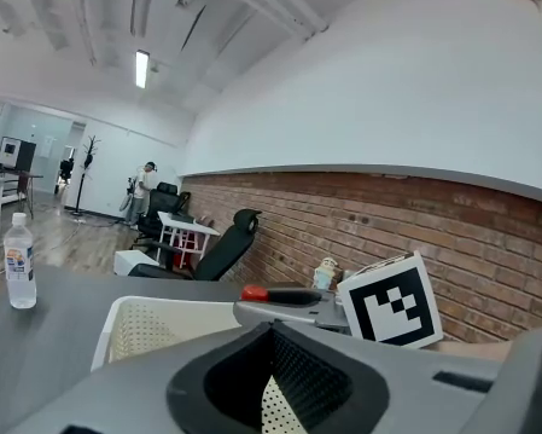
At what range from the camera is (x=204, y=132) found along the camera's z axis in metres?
3.154

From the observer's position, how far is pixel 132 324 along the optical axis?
0.736 ft

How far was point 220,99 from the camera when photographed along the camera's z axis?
2.999 metres

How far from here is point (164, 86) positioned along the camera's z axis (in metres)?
3.327

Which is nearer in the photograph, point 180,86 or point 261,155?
point 261,155

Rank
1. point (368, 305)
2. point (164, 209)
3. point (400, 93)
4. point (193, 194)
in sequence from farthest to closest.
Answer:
point (193, 194) > point (164, 209) > point (400, 93) > point (368, 305)

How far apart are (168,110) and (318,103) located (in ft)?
14.891

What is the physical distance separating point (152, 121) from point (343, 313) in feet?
17.484

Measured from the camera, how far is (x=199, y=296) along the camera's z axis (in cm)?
55.0

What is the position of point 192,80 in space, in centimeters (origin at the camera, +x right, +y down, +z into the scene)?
(-149.1, -268.6, 298.7)

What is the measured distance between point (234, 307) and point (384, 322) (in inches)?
5.84

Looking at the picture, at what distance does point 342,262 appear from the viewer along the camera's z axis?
2.881ft

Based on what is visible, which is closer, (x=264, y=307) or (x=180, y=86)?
(x=264, y=307)

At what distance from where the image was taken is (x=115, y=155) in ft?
11.269

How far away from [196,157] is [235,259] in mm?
2761

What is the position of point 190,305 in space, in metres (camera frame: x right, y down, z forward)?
(-0.141, 0.152, 0.279)

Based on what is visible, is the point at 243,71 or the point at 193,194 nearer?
the point at 243,71

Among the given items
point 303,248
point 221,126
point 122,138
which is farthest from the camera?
point 122,138

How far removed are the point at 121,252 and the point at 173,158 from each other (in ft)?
10.949

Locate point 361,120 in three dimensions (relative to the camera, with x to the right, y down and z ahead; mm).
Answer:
(450, -489, 820)

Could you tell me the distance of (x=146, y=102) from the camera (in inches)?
142.19

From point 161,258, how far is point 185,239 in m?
0.597

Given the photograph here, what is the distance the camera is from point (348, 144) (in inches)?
33.58
